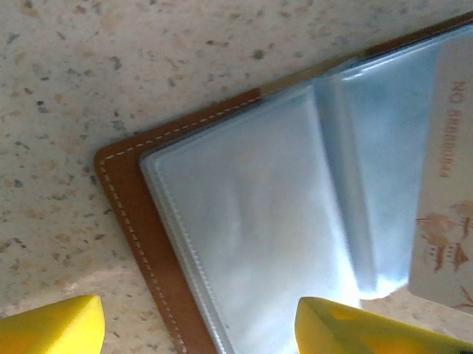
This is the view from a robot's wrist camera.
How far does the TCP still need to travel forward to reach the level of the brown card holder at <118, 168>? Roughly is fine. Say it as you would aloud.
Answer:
three centimetres
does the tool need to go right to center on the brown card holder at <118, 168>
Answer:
nope
